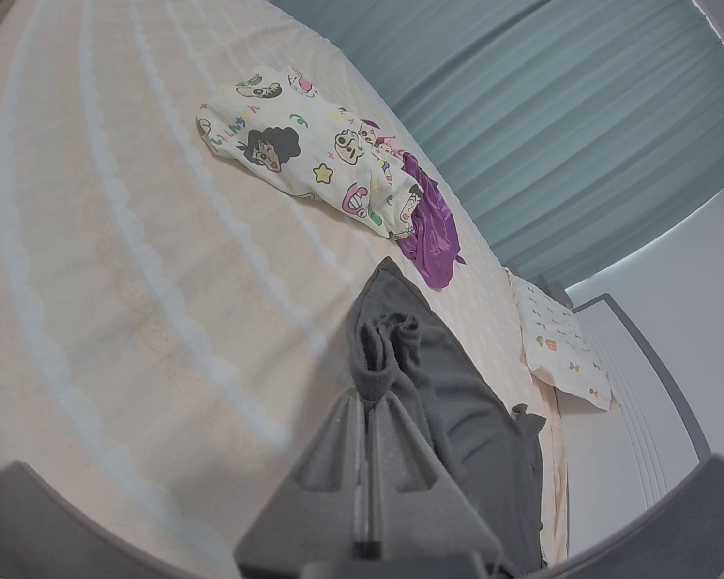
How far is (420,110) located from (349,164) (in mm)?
1474

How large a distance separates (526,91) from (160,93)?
169.9 centimetres

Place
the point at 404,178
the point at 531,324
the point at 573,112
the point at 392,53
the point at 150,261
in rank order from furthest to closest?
the point at 392,53
the point at 573,112
the point at 531,324
the point at 404,178
the point at 150,261

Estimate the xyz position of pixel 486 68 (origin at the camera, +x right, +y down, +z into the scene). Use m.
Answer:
(0.732, -1.272, 1.037)

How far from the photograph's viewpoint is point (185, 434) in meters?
0.109

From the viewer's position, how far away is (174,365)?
120 mm

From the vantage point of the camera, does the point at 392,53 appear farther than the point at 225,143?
Yes

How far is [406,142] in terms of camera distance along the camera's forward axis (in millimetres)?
898

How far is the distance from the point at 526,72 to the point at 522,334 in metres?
1.456

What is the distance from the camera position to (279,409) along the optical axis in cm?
15.4

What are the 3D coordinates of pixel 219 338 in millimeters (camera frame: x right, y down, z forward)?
(-90, 33, 146)

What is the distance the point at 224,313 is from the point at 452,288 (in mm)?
420

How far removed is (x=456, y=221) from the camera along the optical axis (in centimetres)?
84.0

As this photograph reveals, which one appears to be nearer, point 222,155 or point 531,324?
point 222,155

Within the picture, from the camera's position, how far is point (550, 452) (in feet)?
1.824

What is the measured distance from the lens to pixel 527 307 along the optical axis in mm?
886

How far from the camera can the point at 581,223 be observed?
118.0 centimetres

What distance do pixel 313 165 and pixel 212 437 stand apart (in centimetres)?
24.3

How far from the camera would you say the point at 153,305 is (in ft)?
0.401

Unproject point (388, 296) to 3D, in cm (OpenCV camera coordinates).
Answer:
(3.0, 0.9, 28.8)

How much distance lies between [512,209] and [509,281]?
21.99 inches

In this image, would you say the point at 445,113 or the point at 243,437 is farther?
the point at 445,113

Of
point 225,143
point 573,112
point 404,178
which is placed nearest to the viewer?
point 225,143
